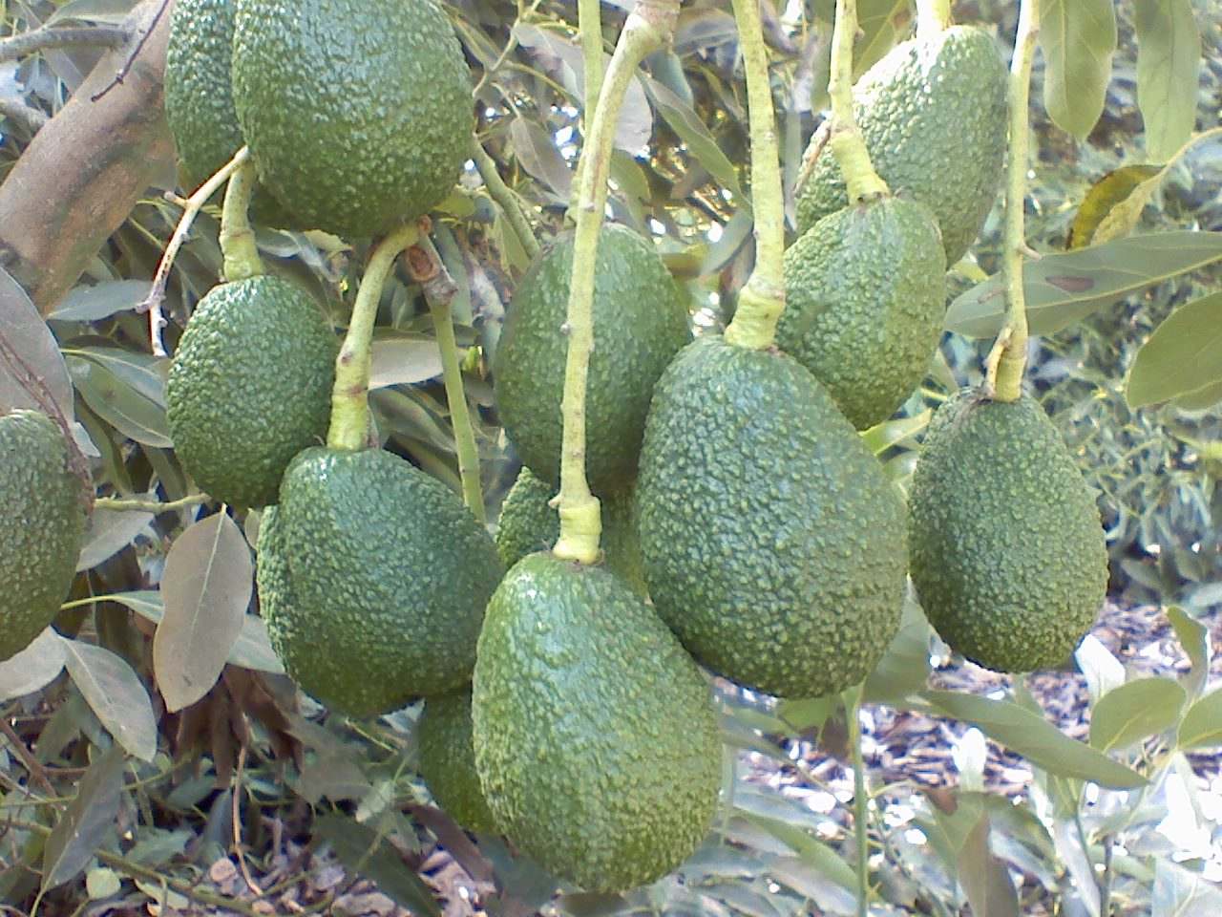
Is the small avocado @ (592, 728) more than 6 inches wide, edge to edge?
Answer:
no
I'm wondering whether the avocado @ (767, 523) is less wide than 2 inches.
Answer:
no
From the image, estimate how long the small avocado @ (592, 728) really is. (in inches) No need to be exact. Say it as you would aloud.
Answer:
four inches
Hey, which is nearer the camera, the elongated leaf @ (1034, 737) or the avocado stem @ (361, 348)?
Answer:
the avocado stem
Need depth of the small avocado @ (592, 728) from the camera. (in inches) No need to be exact. Say it as you would aloud.
Answer:
nineteen inches
